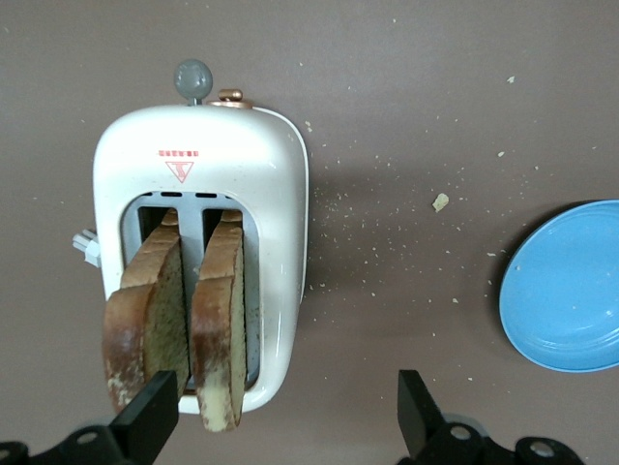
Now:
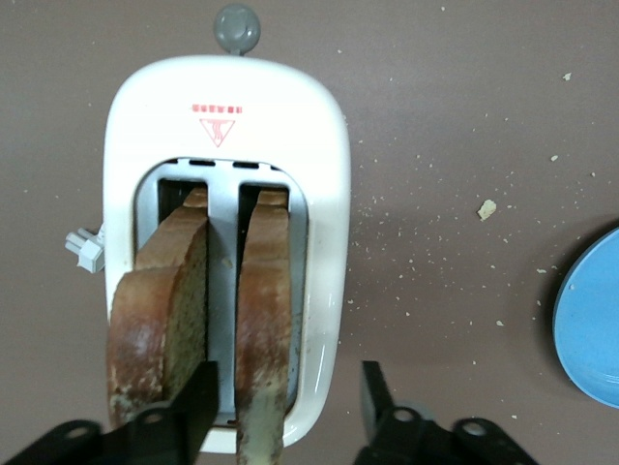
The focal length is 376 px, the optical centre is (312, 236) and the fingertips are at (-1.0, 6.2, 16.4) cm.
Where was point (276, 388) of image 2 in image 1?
[222, 373]
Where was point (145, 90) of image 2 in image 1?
[121, 140]
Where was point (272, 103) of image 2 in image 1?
[222, 146]
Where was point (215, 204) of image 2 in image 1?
[184, 226]
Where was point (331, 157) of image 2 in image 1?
[273, 186]
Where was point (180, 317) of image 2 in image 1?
[157, 320]
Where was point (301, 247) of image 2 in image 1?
[255, 257]
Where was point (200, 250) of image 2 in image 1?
[174, 263]
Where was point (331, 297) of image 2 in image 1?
[281, 295]
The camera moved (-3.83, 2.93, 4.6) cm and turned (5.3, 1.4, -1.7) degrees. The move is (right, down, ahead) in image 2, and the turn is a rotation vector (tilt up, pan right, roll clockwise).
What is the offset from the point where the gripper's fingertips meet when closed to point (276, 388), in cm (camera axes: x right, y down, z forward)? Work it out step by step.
Same point in image 1: (222, 373)
Lens distortion: small
Corrected for the turn = (222, 373) rotated by (-5.3, -1.4, 1.7) degrees = (204, 412)
Disparity in x = 204 − 276 = -72 px
Pixels from centre = 204 − 312 = -108 px
Depth = (focal length × move right − pixels from centre × move ahead) / disparity = (376 × (-3.83) − (-108) × 4.6) / (-72) = (-1440.08 − (-496.8)) / (-72) = -943.28 / (-72) = 13.1 cm
Right of the camera = (x − centre x) × depth / focal length = (276 − 312) × 13.1 / 376 = -1.3 cm
Down from the camera = (y − centre y) × depth / focal length = (388 − 236) × 13.1 / 376 = 5.3 cm
From the fingertips = (right, down, depth) − fingertips = (-1.3, 5.3, 13.1) − (-1.0, 6.2, 16.4) = (-0.3, -0.9, -3.3) cm
Would closing now pinch that exact spot? maybe
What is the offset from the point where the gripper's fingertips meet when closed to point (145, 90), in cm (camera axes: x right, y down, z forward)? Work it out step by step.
Same point in image 1: (121, 140)
Lens distortion: small
Corrected for the turn = (121, 140) rotated by (-5.3, -1.4, 1.7) degrees = (116, 170)
Disparity in y = 170 − 90 = 80 px
Pixels from centre = 170 − 236 = -66 px
Depth = (focal length × move down − pixels from centre × move ahead) / disparity = (376 × 2.93 − (-66) × 4.6) / 80 = (1101.68 − (-303.6)) / 80 = 1405.28 / 80 = 17.6 cm
Right of the camera ≈ -7.9 cm
Down from the camera ≈ -6.9 cm
From the fingertips = (right, down, depth) − fingertips = (-7.9, -6.9, 17.6) − (-1.0, 6.2, 16.4) = (-6.9, -13.1, 1.2) cm
Would closing now pinch that exact spot? no
